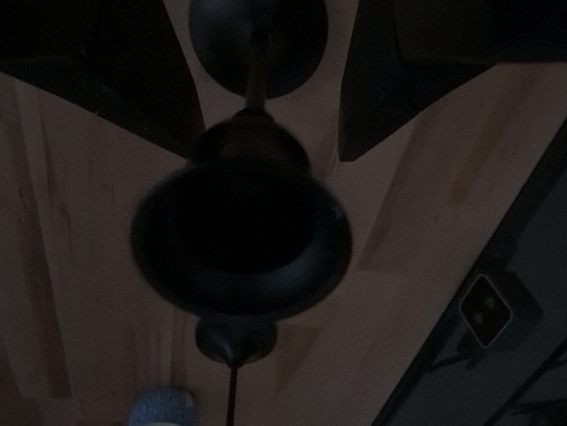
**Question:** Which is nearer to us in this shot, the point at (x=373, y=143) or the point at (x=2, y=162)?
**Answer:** The point at (x=373, y=143).

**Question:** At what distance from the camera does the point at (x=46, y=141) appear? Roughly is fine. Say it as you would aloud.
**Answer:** Twenty-three centimetres.

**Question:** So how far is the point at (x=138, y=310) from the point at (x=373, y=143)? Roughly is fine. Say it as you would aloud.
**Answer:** Twenty-seven centimetres.

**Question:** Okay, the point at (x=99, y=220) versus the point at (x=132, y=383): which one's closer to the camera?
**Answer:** The point at (x=99, y=220).

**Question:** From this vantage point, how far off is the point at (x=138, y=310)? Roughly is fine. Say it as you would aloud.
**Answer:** Thirty-one centimetres.

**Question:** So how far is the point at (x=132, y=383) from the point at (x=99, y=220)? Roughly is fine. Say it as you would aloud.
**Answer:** Nineteen centimetres.

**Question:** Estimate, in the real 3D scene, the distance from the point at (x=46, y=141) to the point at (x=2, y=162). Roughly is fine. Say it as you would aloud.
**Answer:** Three centimetres.

